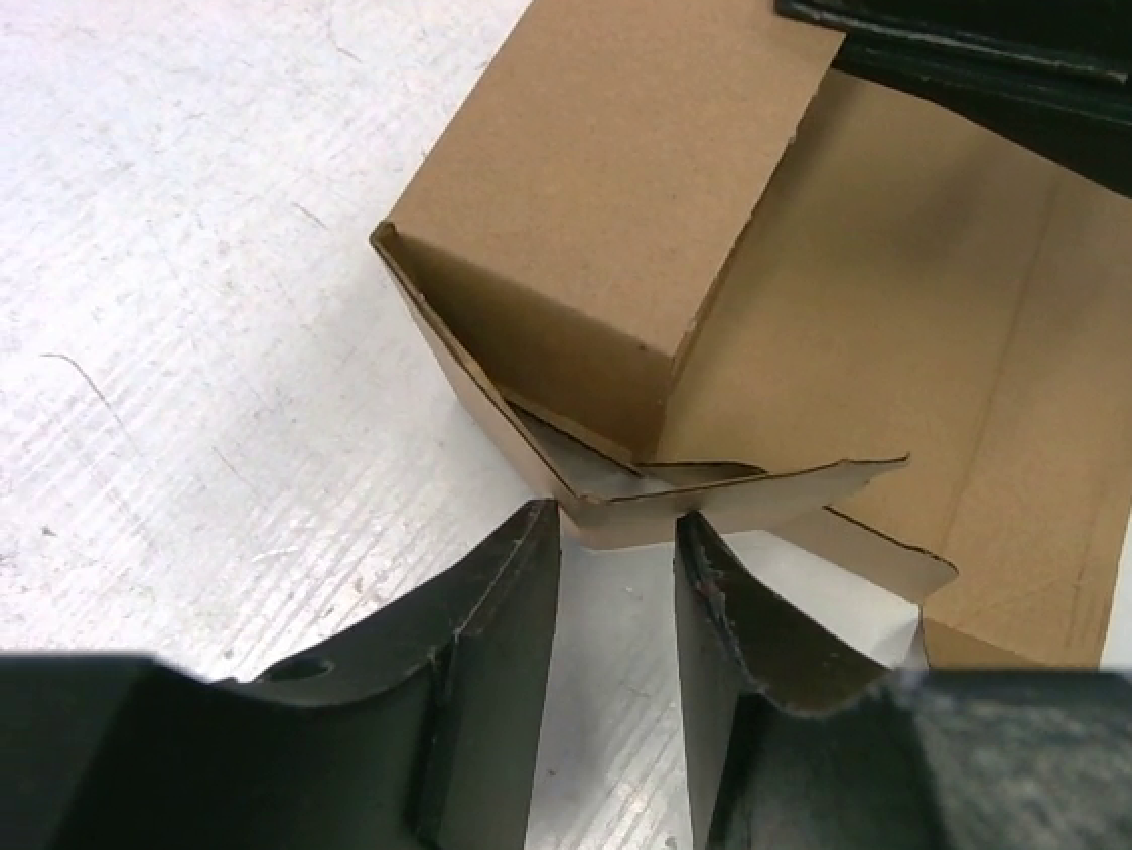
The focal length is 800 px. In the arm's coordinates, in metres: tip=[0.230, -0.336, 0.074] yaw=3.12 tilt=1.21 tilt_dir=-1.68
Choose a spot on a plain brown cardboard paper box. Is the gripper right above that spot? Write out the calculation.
Plain brown cardboard paper box: pixel (929, 295)
Spot straight below the gripper: (571, 569)
Offset right in the image ≈ 0.106 m
Offset up in the image ≈ 0.087 m
Image right, in the arm's axes = (cos(yaw), sin(yaw)) = (cos(3.12), sin(3.12)) = (-1.000, 0.022)
Image up, in the arm's axes = (-sin(yaw), cos(yaw)) = (-0.022, -1.000)
Move = offset right · image right + offset up · image up = 0.106 · (-1.000, 0.022) + 0.087 · (-0.022, -1.000) = (-0.108, -0.085) m
Goal = tip + move = (0.230, -0.336) + (-0.108, -0.085) = (0.122, -0.421) m
Length of the move = √((-0.108)² + (-0.085)²) = 0.137 m
Lined up (within 0.02 m)? 0.137 ≥ 0.02, so no
